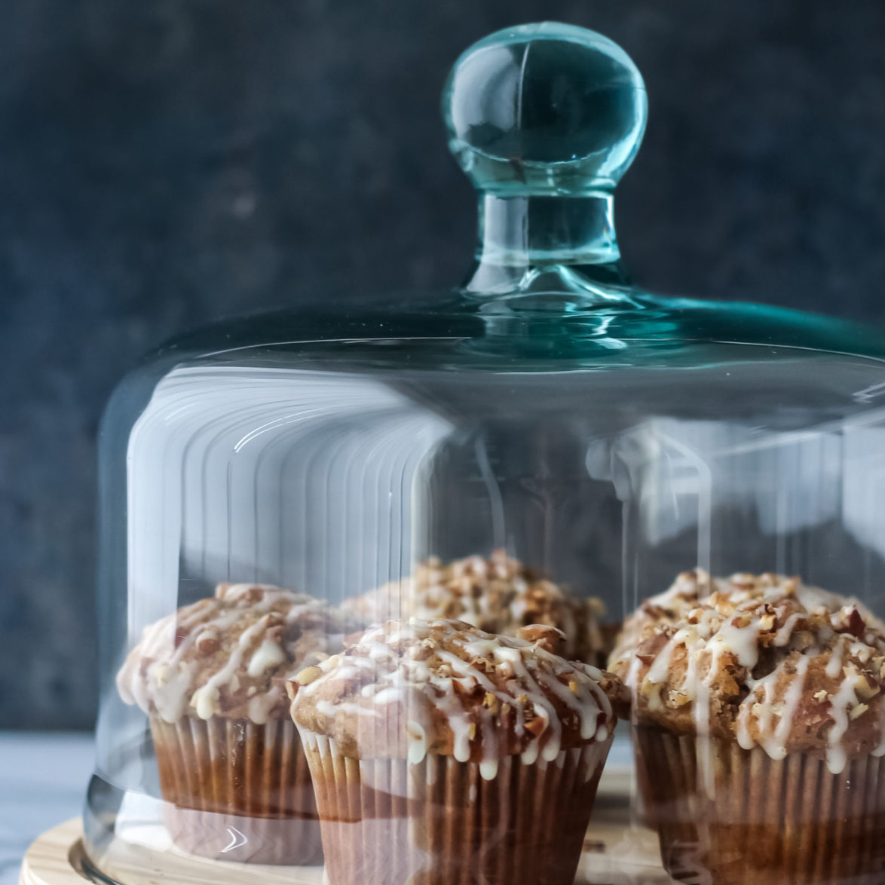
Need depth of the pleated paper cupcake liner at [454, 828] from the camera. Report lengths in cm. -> 54 centimetres
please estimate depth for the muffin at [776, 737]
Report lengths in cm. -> 55 centimetres
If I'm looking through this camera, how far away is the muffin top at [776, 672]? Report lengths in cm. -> 56 centimetres
